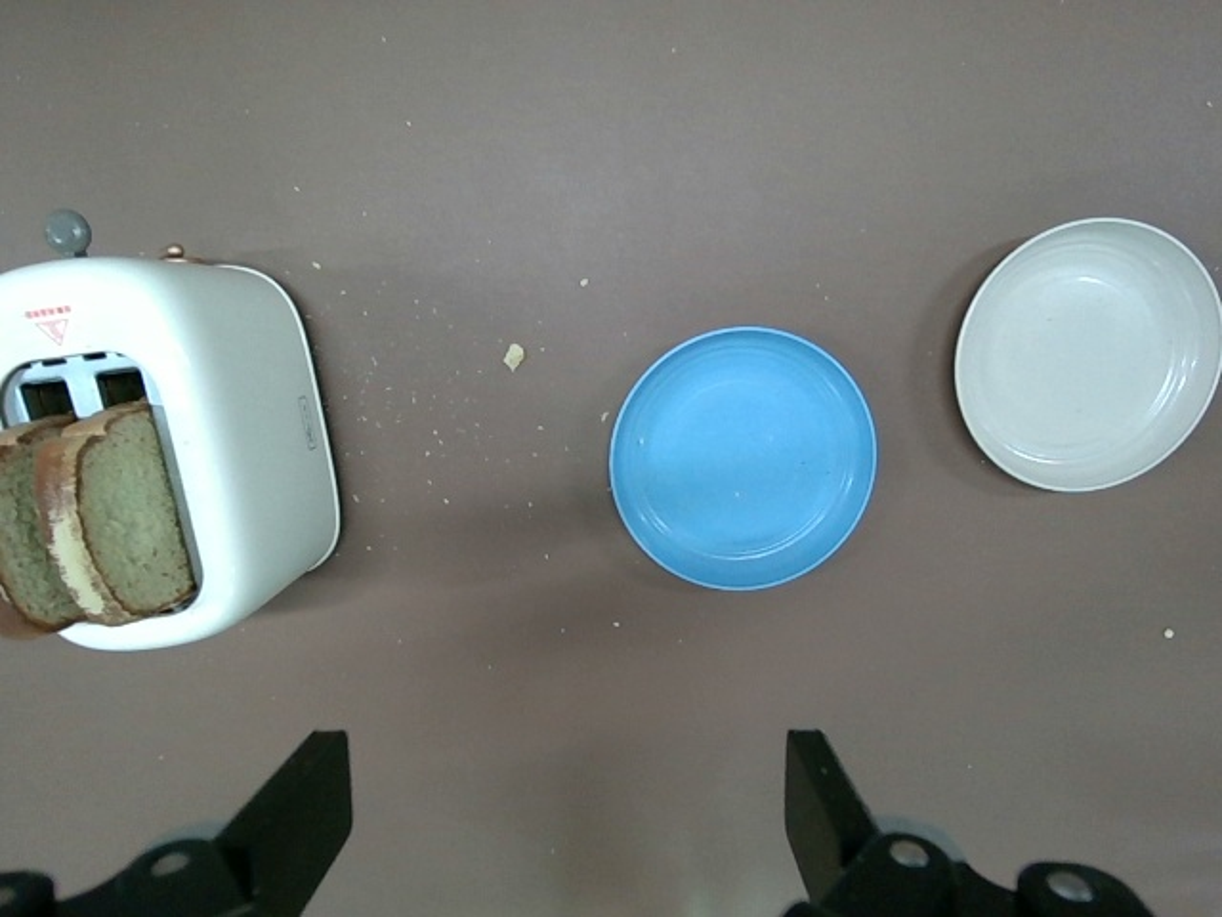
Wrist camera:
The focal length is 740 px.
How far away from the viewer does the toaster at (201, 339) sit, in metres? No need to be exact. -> 0.41
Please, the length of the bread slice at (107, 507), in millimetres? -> 102
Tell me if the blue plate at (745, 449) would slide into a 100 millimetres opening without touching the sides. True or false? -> false
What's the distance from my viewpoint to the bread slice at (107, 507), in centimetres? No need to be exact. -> 36
